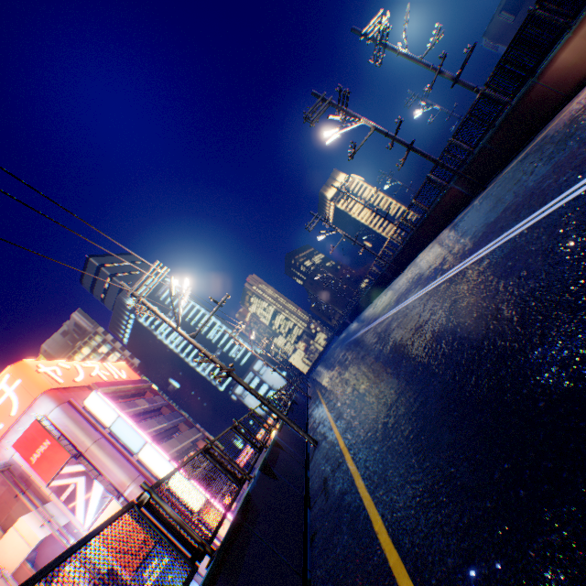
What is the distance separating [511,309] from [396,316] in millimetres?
8670

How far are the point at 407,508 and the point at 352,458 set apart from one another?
2847 millimetres

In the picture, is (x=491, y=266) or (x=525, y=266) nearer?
(x=525, y=266)

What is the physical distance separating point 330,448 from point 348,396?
278cm

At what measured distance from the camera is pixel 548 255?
4133 mm

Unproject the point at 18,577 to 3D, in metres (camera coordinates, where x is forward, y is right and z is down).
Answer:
(20.23, -18.94, 19.63)

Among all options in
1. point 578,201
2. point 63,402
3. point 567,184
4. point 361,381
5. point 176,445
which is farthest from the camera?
point 176,445

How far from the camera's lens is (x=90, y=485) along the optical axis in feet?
71.8

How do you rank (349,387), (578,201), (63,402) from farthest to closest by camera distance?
(63,402) → (349,387) → (578,201)

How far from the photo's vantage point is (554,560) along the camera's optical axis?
170 centimetres

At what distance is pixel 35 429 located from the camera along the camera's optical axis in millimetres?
23062

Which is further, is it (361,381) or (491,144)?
(491,144)

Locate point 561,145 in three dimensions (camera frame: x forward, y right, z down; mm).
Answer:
(7035, 6453, -3551)

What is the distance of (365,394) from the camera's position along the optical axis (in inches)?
335

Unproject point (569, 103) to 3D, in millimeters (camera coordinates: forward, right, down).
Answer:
(9258, 8723, -5974)

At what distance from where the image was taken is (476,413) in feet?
10.7

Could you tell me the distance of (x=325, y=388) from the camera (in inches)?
783

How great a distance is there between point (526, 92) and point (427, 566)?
13.7 m

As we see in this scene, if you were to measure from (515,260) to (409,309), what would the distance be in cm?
600

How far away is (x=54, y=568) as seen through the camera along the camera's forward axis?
2.55 meters

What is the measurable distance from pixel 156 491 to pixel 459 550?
11.6 feet

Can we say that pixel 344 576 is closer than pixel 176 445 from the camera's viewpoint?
Yes

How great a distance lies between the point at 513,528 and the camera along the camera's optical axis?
204cm
